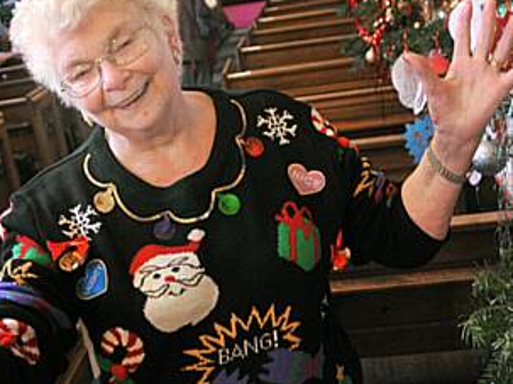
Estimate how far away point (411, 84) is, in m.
1.759
